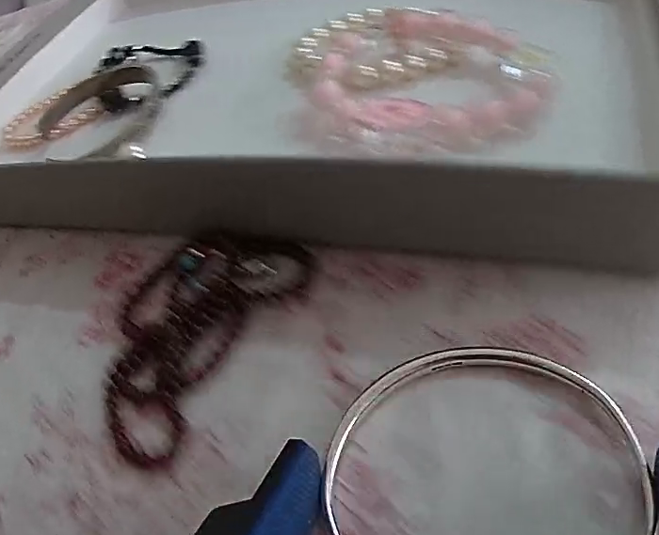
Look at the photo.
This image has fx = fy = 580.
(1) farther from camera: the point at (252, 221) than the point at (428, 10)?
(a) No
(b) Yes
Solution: a
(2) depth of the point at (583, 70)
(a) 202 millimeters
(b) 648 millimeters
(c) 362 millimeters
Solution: a
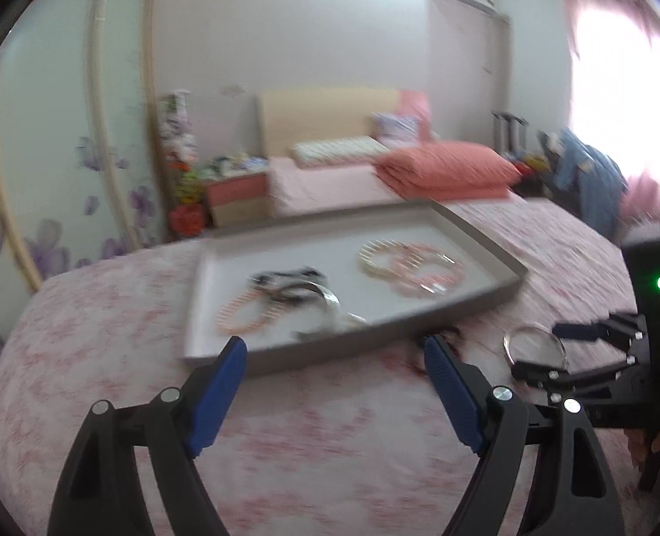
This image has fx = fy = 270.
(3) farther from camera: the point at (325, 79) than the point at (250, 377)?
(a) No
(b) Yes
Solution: b
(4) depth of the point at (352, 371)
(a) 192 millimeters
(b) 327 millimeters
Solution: a
